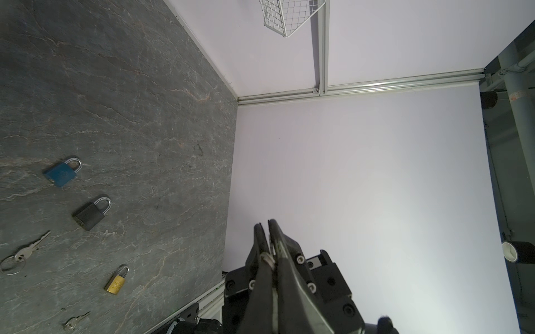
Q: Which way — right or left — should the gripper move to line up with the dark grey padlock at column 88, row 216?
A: left
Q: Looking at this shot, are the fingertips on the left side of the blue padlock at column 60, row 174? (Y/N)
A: N
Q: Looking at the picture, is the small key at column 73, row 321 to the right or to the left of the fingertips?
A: left
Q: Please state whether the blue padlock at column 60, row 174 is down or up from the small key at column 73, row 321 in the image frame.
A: up
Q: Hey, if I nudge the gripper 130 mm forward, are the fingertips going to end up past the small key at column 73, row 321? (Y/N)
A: Y
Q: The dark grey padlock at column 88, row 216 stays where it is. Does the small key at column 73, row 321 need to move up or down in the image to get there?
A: up
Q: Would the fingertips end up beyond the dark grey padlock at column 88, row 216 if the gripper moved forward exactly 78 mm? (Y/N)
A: N
